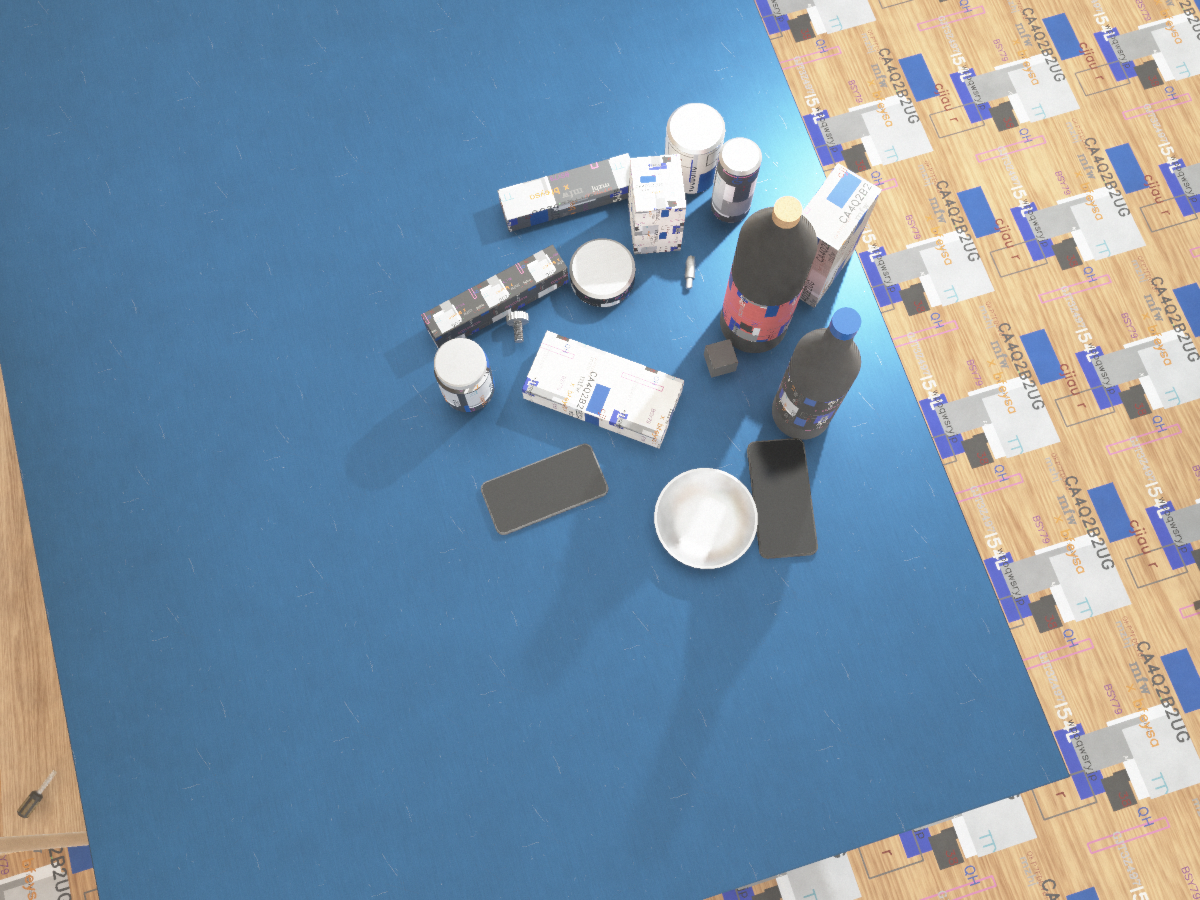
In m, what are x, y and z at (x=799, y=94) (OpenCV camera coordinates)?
(0.393, -0.700, 2.369)

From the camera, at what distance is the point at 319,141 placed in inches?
64.48

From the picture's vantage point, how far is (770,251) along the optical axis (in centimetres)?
130.2

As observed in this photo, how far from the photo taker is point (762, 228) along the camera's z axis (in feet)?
4.257

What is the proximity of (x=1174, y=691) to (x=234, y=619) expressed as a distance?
154.9 centimetres

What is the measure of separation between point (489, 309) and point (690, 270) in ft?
0.878

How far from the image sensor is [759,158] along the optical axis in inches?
58.15

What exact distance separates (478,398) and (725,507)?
334mm

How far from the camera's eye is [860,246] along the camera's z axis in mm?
2278

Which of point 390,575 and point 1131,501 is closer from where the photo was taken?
point 390,575

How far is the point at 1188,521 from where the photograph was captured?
212.6 cm

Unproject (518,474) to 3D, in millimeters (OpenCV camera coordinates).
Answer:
(-101, 30, 1497)

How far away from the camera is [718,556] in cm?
146.4

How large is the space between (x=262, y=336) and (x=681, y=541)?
603 mm

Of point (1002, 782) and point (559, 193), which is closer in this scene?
point (1002, 782)

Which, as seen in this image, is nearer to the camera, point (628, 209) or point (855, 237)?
point (855, 237)

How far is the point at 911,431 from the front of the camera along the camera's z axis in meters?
1.517
